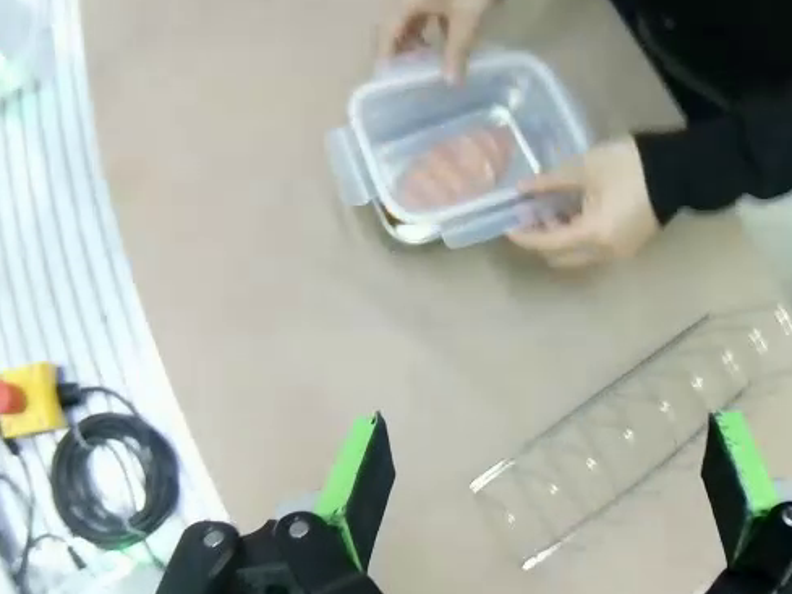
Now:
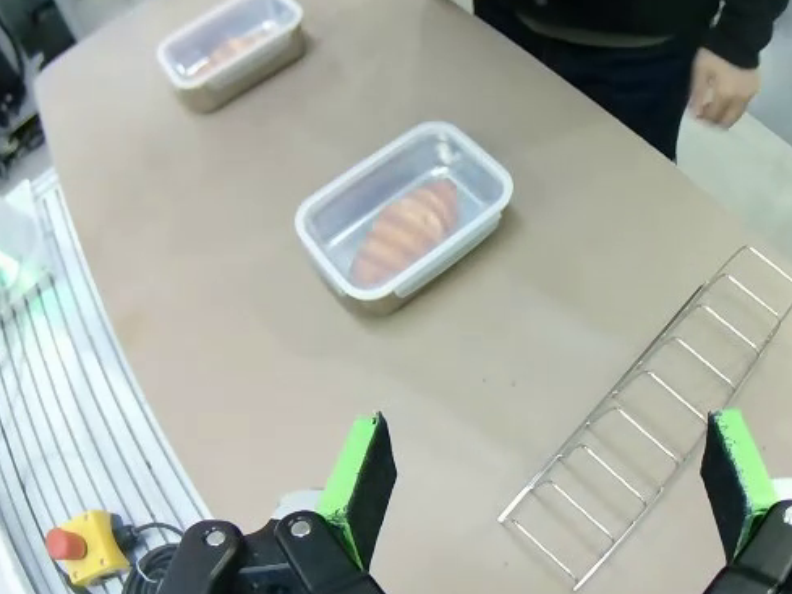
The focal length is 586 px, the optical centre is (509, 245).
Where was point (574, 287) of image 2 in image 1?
[601, 277]
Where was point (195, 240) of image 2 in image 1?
[220, 102]
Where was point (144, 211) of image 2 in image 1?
[169, 51]
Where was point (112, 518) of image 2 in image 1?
[57, 373]
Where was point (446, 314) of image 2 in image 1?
[472, 267]
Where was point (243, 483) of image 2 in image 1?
[222, 387]
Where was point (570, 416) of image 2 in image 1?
[563, 404]
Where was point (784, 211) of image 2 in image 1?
[764, 214]
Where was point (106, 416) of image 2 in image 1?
[69, 255]
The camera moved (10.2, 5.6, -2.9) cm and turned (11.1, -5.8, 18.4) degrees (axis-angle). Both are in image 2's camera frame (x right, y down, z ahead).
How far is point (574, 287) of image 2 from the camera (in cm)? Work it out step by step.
Same point in image 1: (601, 277)
Lens distortion: small
Corrected for the turn = (601, 277) rotated by (-11.1, 5.8, -18.4) degrees = (690, 351)
Shift in x = 690 - 574 = 116 px
Pixels from centre = 690 - 509 = 181 px
Depth = (focal length × move right - pixels from centre × move ahead) / shift = (586 × 10.2 - 181 × (-2.9)) / 116 = (5977.2 - (-524.9)) / 116 = 6502.1 / 116 = 56.1 cm
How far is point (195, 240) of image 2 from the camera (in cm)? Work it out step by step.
Same point in image 1: (220, 102)
Lens distortion: too large to triangulate
Depth ≈ 58.3 cm
